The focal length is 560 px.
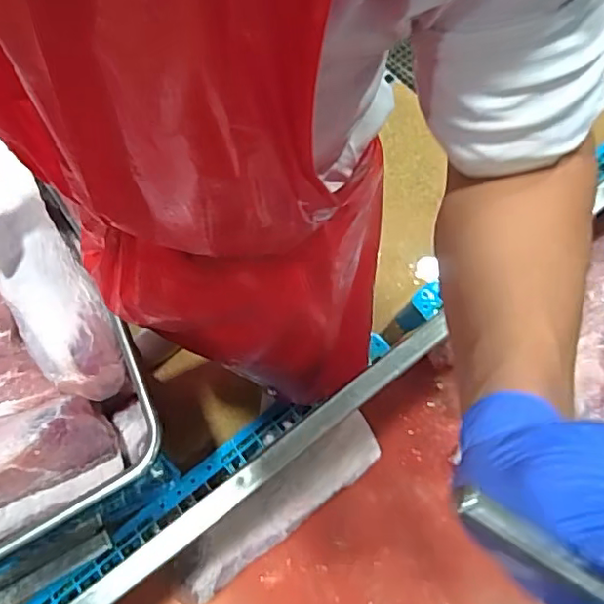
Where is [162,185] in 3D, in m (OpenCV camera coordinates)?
(-0.088, -0.073, 0.339)

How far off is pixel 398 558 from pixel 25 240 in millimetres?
914

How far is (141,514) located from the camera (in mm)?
1148

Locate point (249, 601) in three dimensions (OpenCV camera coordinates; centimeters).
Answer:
(-10.9, 56.4, 113.6)

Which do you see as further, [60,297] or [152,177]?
[60,297]

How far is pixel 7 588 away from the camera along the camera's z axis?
986 millimetres

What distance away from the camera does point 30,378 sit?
772 mm

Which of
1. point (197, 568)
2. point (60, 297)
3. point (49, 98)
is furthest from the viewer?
point (197, 568)

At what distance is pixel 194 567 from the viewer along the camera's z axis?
1079 mm

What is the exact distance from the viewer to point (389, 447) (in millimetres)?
1250

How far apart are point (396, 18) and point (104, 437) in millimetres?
674

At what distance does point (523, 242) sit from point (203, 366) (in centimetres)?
114.5

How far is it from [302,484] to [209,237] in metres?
0.874

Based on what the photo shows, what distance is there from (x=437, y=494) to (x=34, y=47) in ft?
3.814

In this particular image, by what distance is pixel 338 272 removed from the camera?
1.920 feet

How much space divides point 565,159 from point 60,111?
292 mm

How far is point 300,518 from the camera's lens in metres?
1.161

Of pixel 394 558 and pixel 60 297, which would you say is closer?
pixel 60 297

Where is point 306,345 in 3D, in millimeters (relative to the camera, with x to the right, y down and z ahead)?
(2, 50, 710)

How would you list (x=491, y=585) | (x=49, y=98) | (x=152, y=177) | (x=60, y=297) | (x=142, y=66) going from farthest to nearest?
(x=491, y=585)
(x=60, y=297)
(x=152, y=177)
(x=49, y=98)
(x=142, y=66)

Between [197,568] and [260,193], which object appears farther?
[197,568]

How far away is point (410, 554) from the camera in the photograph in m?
1.186

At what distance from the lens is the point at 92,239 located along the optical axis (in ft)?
2.185
